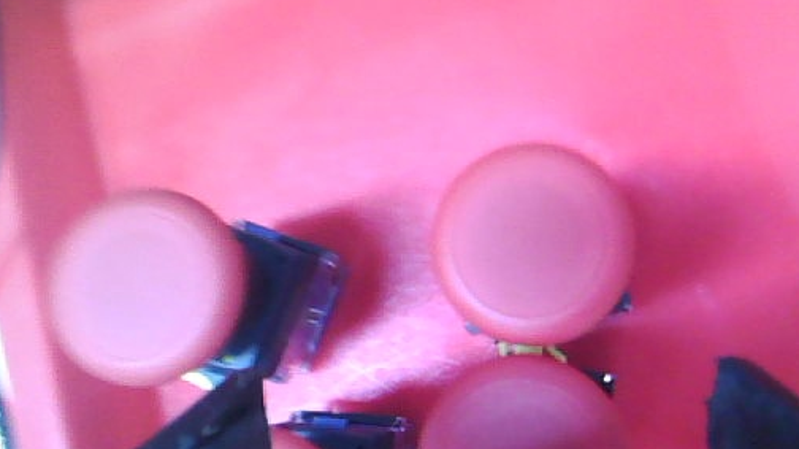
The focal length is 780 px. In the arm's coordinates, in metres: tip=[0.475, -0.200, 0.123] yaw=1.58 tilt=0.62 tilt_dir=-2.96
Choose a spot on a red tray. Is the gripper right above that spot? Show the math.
Red tray: pixel (462, 24)
Spot straight below the gripper: (521, 422)
Gap right in the picture: about -0.021 m
Gap up in the picture: about 0.114 m
Picture right, in the arm's axes = (cos(yaw), sin(yaw)) = (cos(1.58), sin(1.58)) = (-0.009, 1.000)
Picture up, in the arm's axes = (-sin(yaw), cos(yaw)) = (-1.000, -0.009)
Move = gap right * picture right + gap up * picture up = -0.021 * (-0.009, 1.000) + 0.114 * (-1.000, -0.009) = (-0.114, -0.022) m
Goal = tip + move = (0.475, -0.200) + (-0.114, -0.022) = (0.361, -0.222) m
Length of the move = sqrt((-0.114)^2 + (-0.022)^2) = 0.116 m
Lined up (within 0.02 m)? 0.116 >= 0.02, so no
